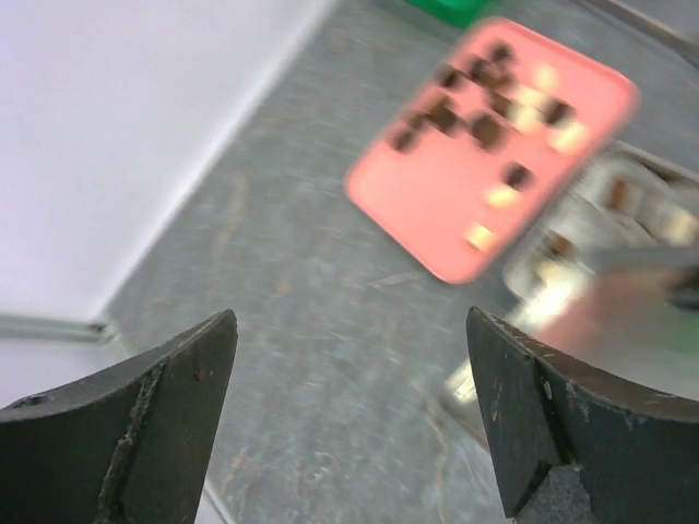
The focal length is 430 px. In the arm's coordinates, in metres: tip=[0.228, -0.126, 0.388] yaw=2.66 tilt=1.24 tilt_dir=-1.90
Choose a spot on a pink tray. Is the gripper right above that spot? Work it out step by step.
Pink tray: pixel (423, 191)
Going straight down, the gripper lands at: (497, 378)
Gap right in the picture ≈ -0.065 m
Gap up in the picture ≈ 0.234 m
Picture right, in the arm's axes = (cos(yaw), sin(yaw)) = (cos(2.66), sin(2.66)) = (-0.886, 0.463)
Picture up, in the arm's axes = (-sin(yaw), cos(yaw)) = (-0.463, -0.886)
Move = gap right × picture right + gap up × picture up = -0.065 × (-0.886, 0.463) + 0.234 × (-0.463, -0.886) = (-0.051, -0.237) m
Goal = tip + move = (0.228, -0.126) + (-0.051, -0.237) = (0.177, -0.363) m
Length of the move = √((-0.051)² + (-0.237)²) = 0.242 m
Lined up (within 0.02 m)? 0.242 ≥ 0.02, so no
